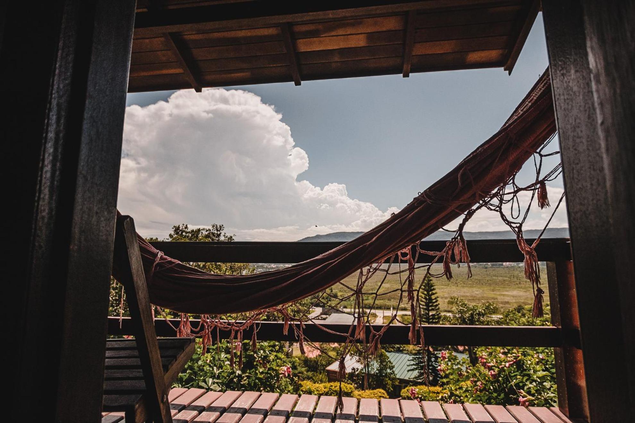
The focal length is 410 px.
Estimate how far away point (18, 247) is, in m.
1.427
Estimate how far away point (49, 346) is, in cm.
143.2
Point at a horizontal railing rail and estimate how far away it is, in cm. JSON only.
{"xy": [390, 333], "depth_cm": 192.0}
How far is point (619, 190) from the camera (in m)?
1.416
